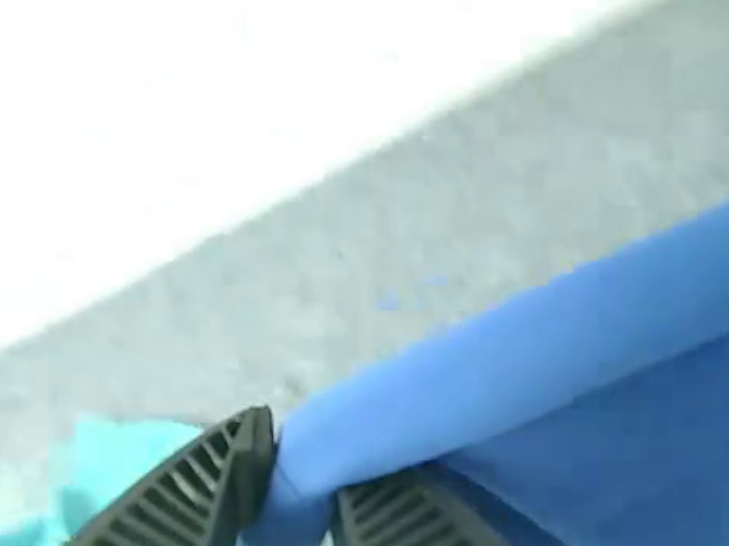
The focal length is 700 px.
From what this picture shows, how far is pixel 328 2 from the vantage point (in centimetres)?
43.3

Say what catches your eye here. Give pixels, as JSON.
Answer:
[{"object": "teal shirt", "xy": [81, 514]}, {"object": "blue shirt", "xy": [573, 389]}]

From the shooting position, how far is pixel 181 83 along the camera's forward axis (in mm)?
439

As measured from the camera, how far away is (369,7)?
1.461ft

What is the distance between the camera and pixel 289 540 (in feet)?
0.39

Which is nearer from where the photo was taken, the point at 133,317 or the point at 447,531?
the point at 447,531

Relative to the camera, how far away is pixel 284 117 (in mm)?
480

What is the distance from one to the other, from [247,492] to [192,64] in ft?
1.21

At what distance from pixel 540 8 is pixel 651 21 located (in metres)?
0.08

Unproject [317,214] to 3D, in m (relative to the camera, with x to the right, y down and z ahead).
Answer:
(-0.033, -0.041, 0.501)

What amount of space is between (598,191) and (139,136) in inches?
11.37

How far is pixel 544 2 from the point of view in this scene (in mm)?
482

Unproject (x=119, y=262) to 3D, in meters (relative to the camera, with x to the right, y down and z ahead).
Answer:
(-0.187, -0.008, 0.528)

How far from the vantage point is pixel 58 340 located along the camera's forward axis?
1.728 ft

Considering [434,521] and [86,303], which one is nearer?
[434,521]

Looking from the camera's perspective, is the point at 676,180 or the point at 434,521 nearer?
the point at 434,521

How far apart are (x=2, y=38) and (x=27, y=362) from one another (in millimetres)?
249

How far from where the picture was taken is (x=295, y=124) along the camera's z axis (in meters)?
0.49
